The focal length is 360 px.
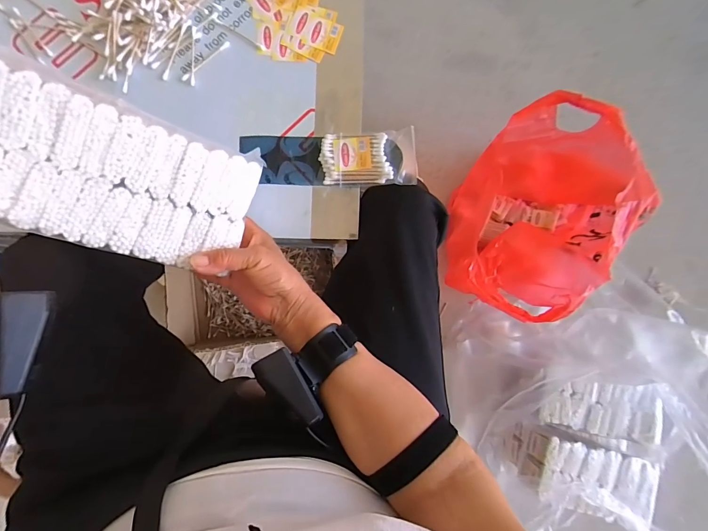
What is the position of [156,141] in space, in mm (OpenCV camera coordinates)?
(-160, -100, 292)

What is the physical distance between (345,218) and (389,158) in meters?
0.088

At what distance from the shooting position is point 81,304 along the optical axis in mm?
435

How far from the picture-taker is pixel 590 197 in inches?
31.61

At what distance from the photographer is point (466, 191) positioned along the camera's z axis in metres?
0.818

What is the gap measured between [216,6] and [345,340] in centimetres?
43.3

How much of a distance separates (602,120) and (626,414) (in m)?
0.542

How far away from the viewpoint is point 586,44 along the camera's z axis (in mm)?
954

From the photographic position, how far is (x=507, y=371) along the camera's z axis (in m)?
0.782

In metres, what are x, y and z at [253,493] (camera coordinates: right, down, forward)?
(-0.077, 0.173, 0.273)

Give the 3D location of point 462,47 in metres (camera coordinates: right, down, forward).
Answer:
(0.281, -0.562, 0.927)

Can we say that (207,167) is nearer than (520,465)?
Yes

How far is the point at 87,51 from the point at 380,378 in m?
0.515

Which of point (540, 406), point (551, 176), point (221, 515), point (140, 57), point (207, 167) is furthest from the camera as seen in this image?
point (551, 176)

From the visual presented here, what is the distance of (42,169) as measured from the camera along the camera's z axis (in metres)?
0.268

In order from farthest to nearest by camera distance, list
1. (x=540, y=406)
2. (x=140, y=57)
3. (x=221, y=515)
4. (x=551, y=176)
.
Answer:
1. (x=551, y=176)
2. (x=540, y=406)
3. (x=140, y=57)
4. (x=221, y=515)

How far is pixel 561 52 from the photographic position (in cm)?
95.6

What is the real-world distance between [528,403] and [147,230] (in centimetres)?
68.0

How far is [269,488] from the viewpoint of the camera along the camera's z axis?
0.277 metres

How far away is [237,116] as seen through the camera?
17.31 inches

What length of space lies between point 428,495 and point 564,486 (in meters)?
0.492

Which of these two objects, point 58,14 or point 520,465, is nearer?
point 58,14

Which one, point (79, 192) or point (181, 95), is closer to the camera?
point (79, 192)
